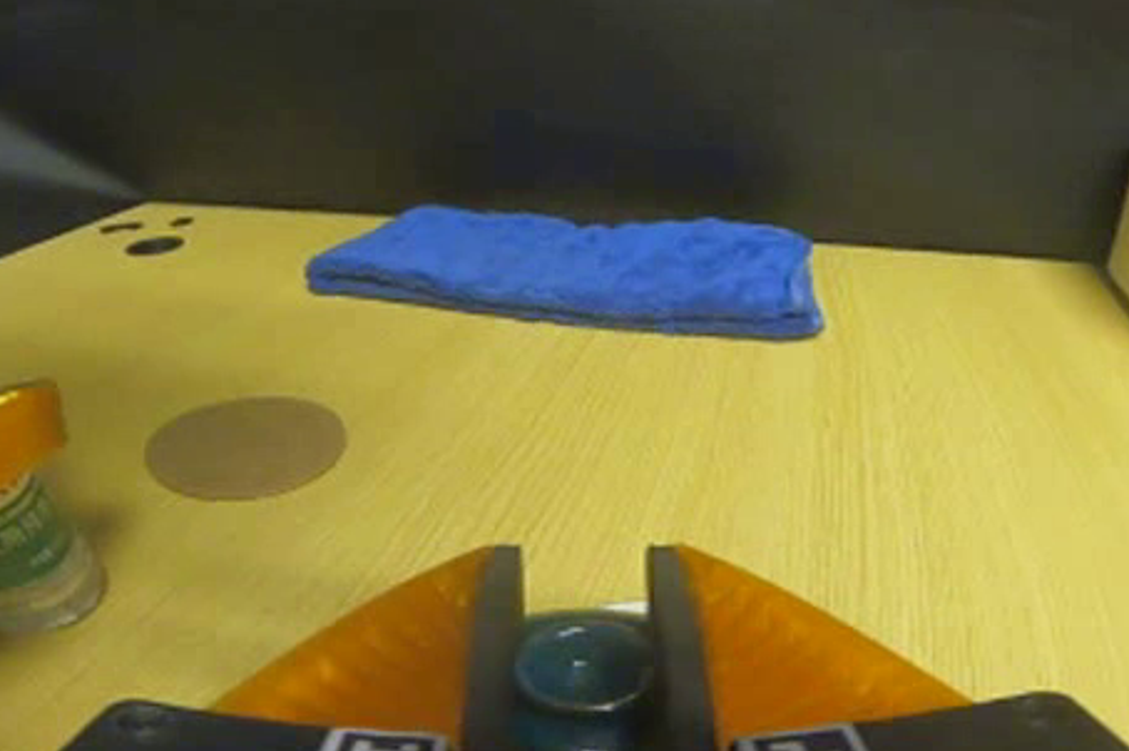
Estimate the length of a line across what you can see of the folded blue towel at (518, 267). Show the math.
Real size ≈ 36.6 cm
Edges: (320, 256), (812, 284)
Size in pixels = √((812 − 320)² + (284 − 256)²) = 493 px
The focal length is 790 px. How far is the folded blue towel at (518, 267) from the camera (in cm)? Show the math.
Depth = focal length × real size ÷ size in pixels = 790 × 36.6 ÷ 493 = 58.6 cm
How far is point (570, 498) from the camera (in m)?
0.339
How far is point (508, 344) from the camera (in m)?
0.495
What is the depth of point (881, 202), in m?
0.619
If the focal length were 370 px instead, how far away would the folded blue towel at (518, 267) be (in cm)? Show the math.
Depth = focal length × real size ÷ size in pixels = 370 × 36.6 ÷ 493 = 27.5 cm
